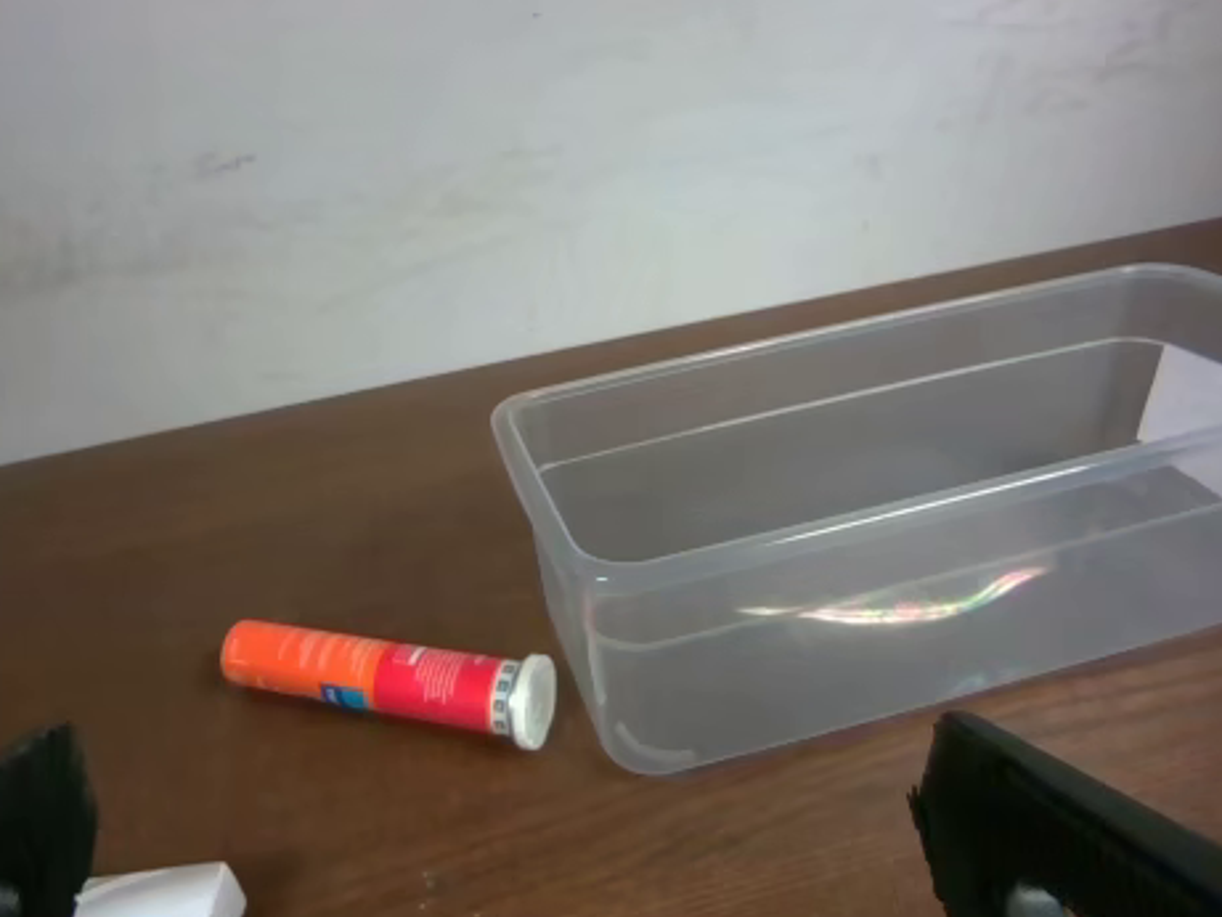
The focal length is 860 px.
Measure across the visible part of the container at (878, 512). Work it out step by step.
Real size: about 16.3 cm
Edge pixels: (912, 310), (995, 685)
Size in pixels = sqrt((995 - 912)^2 + (685 - 310)^2) = 384 px
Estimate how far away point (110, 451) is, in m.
0.60
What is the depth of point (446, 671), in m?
0.32
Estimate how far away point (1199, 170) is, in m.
0.70
